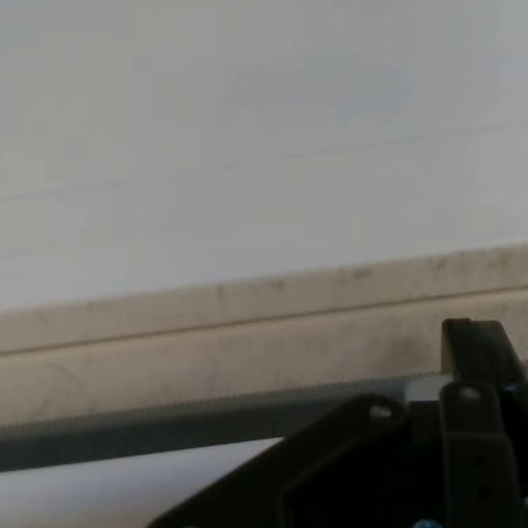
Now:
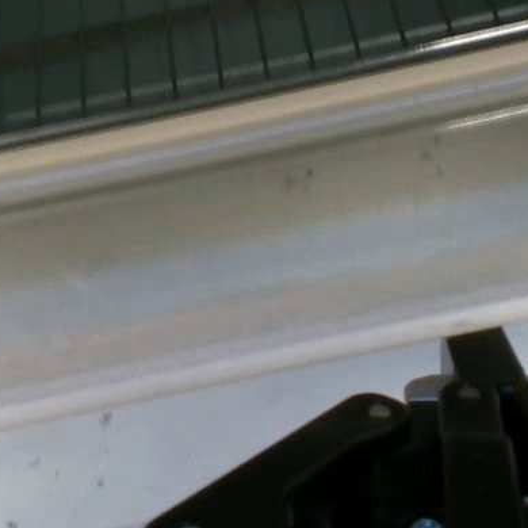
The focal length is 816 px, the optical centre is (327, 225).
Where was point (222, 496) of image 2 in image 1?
on the gripper
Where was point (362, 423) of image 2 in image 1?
on the gripper
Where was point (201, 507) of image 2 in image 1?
on the gripper
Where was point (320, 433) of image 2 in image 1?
on the gripper
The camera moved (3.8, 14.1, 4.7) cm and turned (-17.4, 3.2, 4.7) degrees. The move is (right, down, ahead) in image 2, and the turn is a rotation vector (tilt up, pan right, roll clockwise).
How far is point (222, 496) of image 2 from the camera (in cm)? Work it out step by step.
Same point in image 1: it moves with the camera, so can't triangulate
Depth ≈ 11.2 cm
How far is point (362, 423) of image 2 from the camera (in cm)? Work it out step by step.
Same point in image 1: it moves with the camera, so can't triangulate
Depth ≈ 13.0 cm
